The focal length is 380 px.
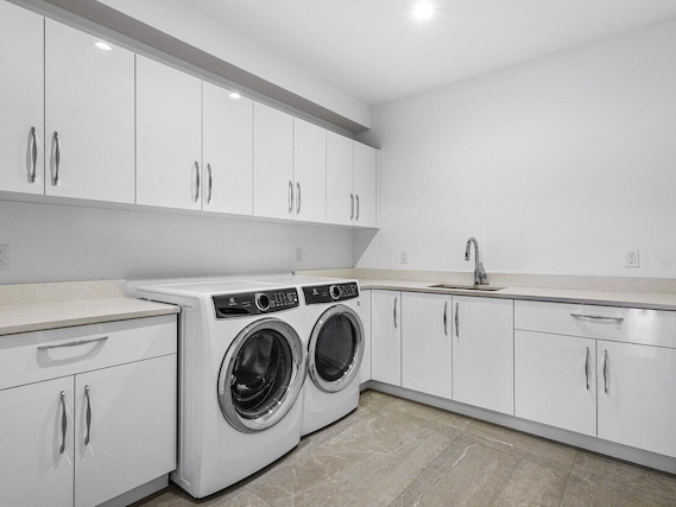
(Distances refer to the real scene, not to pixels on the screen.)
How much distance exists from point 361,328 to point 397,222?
1.31 meters

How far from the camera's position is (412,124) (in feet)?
11.4

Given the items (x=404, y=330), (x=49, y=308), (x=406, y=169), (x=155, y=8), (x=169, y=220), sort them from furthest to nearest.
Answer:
(x=406, y=169), (x=404, y=330), (x=169, y=220), (x=155, y=8), (x=49, y=308)

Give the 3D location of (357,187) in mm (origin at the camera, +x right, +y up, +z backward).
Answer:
(166, 595, -3432)

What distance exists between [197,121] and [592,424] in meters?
2.77

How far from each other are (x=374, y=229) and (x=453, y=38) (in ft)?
5.67

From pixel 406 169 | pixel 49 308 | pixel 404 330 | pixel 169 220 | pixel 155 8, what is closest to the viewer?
pixel 49 308

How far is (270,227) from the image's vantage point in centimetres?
305

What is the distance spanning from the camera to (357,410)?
2723mm

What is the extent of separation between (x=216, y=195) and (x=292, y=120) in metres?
0.91

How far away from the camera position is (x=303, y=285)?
2.22 meters

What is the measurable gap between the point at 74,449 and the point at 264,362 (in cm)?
88

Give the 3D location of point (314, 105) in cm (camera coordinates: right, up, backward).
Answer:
(-20, 120, -310)

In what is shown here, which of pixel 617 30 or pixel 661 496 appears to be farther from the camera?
pixel 617 30

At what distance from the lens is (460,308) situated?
2.62 metres

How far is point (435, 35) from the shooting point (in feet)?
8.18

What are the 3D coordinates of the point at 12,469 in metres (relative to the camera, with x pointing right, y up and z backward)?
(-1.13, -0.75, -1.28)

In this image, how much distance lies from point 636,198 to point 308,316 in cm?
219

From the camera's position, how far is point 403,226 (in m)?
3.54

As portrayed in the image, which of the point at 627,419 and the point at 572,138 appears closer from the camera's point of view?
the point at 627,419

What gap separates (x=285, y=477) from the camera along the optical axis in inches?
74.9

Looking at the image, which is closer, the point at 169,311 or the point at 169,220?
the point at 169,311

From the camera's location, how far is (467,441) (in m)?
2.33
